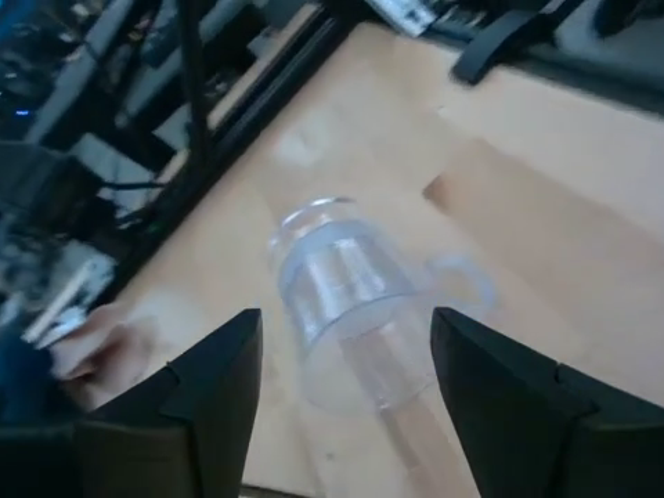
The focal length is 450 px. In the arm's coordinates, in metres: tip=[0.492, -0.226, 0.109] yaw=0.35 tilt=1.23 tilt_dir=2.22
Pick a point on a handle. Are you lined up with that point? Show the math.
Handle: pixel (447, 263)
Spot straight below the gripper: (520, 455)
Offset right in the picture ≈ -0.006 m
Offset up in the picture ≈ 0.100 m
Picture right, in the arm's axes = (cos(yaw), sin(yaw)) = (cos(0.35), sin(0.35)) = (0.939, 0.343)
Picture up, in the arm's axes = (-sin(yaw), cos(yaw)) = (-0.343, 0.939)
Move = offset right · picture right + offset up · picture up = -0.006 · (0.939, 0.343) + 0.100 · (-0.343, 0.939) = (-0.040, 0.092) m
Target = tip + move = (0.492, -0.226) + (-0.040, 0.092) = (0.452, -0.134) m
Distance to move = √((-0.040)² + 0.092²) = 0.100 m
Lined up (within 0.02 m)? 0.100 ≥ 0.02, so no
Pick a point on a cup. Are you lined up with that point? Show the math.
Cup: pixel (352, 372)
Spot straight below the gripper: (520, 455)
Offset right in the picture ≈ -0.074 m
Offset up in the picture ≈ 0.061 m
Picture right, in the arm's axes = (cos(yaw), sin(yaw)) = (cos(0.35), sin(0.35)) = (0.939, 0.343)
Picture up, in the arm's axes = (-sin(yaw), cos(yaw)) = (-0.343, 0.939)
Move = offset right · picture right + offset up · picture up = -0.074 · (0.939, 0.343) + 0.061 · (-0.343, 0.939) = (-0.090, 0.032) m
Target = tip + move = (0.492, -0.226) + (-0.090, 0.032) = (0.402, -0.194) m
Distance to move = √((-0.090)² + 0.032²) = 0.096 m
Lined up (within 0.02 m)? 0.096 ≥ 0.02, so no
